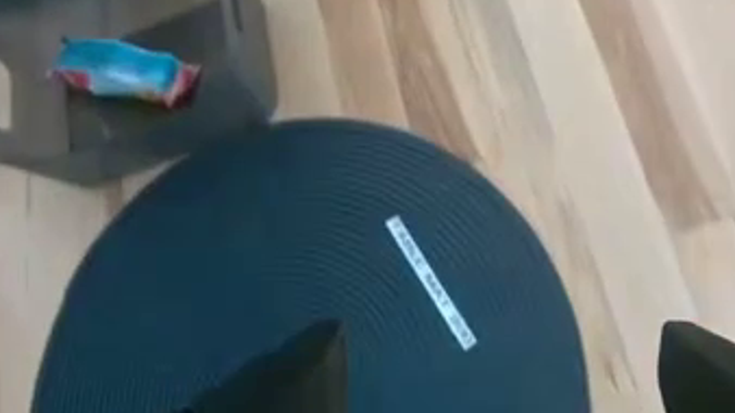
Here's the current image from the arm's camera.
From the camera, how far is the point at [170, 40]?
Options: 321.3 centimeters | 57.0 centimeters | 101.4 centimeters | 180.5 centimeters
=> 57.0 centimeters
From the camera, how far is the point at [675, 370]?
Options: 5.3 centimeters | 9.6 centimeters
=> 9.6 centimeters
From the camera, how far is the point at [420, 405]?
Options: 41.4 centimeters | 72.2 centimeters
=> 41.4 centimeters
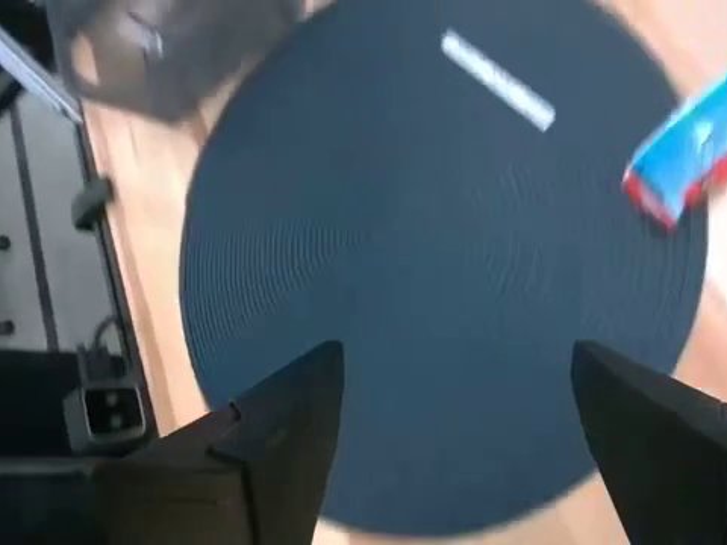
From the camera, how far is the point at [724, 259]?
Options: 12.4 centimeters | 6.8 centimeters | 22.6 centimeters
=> 22.6 centimeters
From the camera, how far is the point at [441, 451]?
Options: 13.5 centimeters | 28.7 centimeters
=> 28.7 centimeters
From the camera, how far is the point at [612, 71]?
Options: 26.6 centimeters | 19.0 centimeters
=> 26.6 centimeters
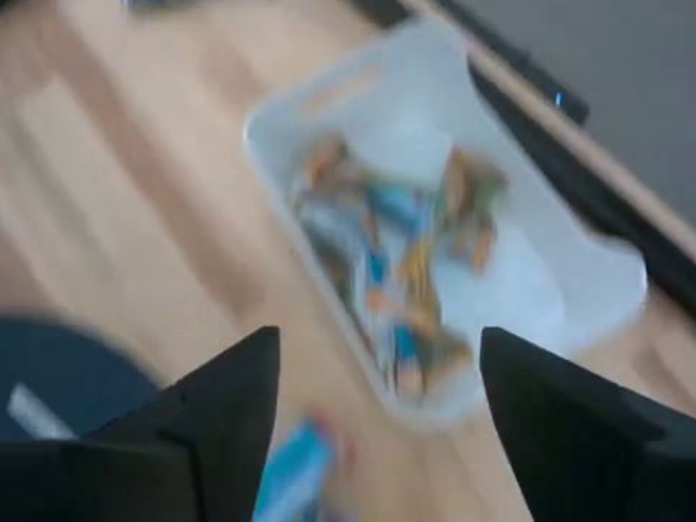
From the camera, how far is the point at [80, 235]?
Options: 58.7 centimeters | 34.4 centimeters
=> 34.4 centimeters
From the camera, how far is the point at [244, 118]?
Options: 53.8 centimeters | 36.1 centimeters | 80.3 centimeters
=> 36.1 centimeters
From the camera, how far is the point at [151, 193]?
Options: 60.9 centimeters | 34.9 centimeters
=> 34.9 centimeters
